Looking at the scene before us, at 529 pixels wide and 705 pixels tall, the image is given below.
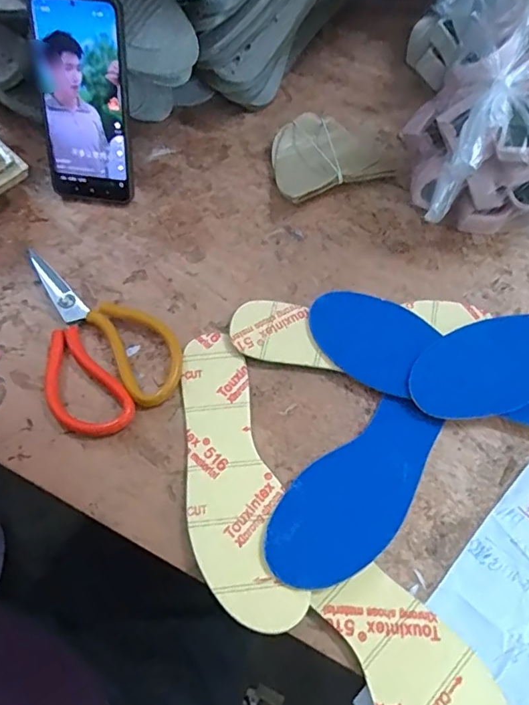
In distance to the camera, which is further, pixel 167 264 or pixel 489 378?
pixel 167 264

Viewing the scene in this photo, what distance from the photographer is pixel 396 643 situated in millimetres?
320

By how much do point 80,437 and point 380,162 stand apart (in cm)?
37.5

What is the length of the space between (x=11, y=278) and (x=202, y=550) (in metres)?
0.29

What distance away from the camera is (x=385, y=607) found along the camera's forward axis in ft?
1.08

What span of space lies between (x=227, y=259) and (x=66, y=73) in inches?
8.00

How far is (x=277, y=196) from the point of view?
1.640 ft

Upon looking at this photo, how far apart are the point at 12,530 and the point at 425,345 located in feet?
3.15

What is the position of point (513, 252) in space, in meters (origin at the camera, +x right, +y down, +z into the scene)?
(0.228, -0.091, 0.463)

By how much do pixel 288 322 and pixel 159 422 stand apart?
5.11 inches

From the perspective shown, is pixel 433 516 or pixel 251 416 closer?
pixel 433 516

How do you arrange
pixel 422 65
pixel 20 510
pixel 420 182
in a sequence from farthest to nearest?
1. pixel 20 510
2. pixel 422 65
3. pixel 420 182

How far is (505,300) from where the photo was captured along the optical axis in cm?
44.2

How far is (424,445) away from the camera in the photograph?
381 mm

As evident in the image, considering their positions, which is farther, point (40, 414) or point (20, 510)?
point (20, 510)

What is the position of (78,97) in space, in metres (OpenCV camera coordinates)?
(-0.160, -0.220, 0.450)

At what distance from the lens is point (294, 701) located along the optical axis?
906 mm

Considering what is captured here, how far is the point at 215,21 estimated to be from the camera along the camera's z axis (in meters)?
0.47

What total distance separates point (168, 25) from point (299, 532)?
42.9 cm

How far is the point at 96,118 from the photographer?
0.46 metres

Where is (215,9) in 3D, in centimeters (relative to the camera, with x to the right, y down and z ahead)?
(-4.3, -30.3, 45.7)

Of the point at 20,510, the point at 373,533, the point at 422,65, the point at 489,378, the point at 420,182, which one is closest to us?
the point at 373,533

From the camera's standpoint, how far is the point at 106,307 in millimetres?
437
